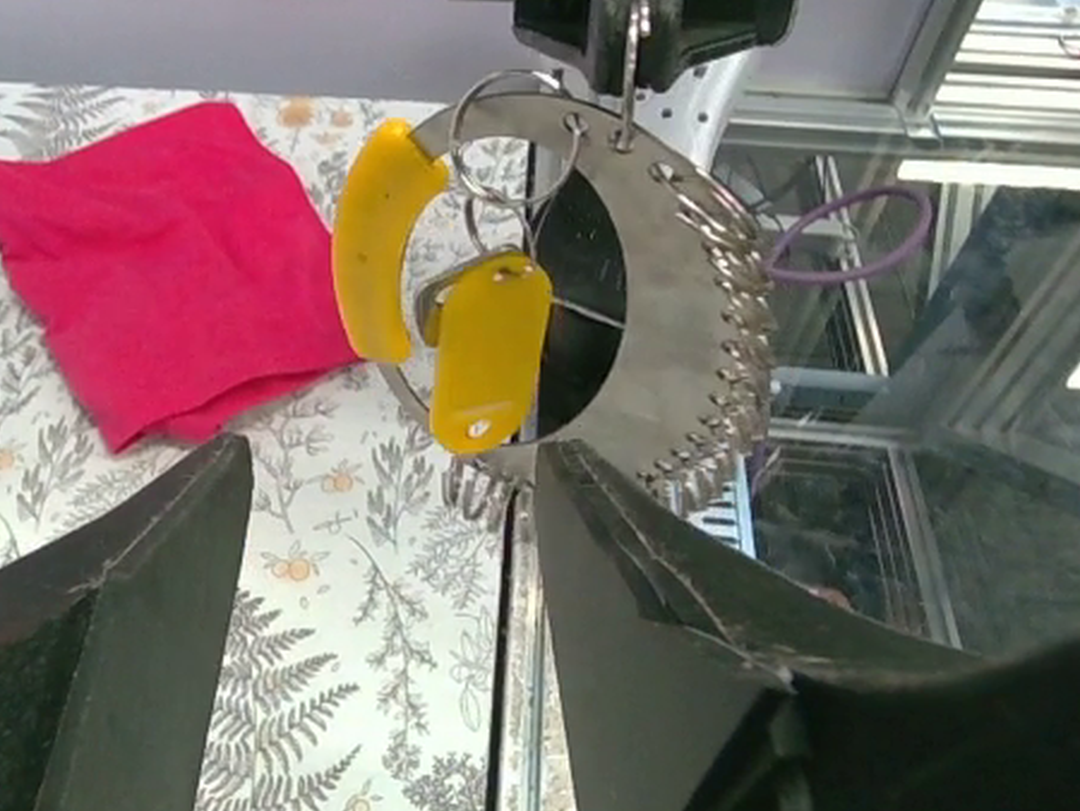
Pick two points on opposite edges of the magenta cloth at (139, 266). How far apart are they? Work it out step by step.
Real size ≈ 20.2 cm
Endpoints: (41, 319), (299, 181)
Size in pixels = √((299 − 41)² + (319 − 181)²) = 293 px
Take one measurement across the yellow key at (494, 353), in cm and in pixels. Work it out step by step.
Real size ≈ 2.0 cm
Endpoints: (437, 344), (539, 361)
Size in pixels = √((539 − 437)² + (361 − 344)²) = 103 px
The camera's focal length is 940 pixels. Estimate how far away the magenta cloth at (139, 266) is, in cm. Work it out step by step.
Depth = focal length × real size / size in pixels = 940 × 20.2 / 293 = 64.8 cm
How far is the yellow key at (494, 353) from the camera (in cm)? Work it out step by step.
Depth = focal length × real size / size in pixels = 940 × 2.0 / 103 = 18.3 cm
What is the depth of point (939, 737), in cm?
4.5
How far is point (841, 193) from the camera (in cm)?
69.1
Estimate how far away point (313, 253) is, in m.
0.628
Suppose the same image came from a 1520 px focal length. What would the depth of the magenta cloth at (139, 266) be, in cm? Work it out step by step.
Depth = focal length × real size / size in pixels = 1520 × 20.2 / 293 = 104.8 cm
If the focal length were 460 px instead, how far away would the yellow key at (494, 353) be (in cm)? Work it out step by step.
Depth = focal length × real size / size in pixels = 460 × 2.0 / 103 = 8.9 cm
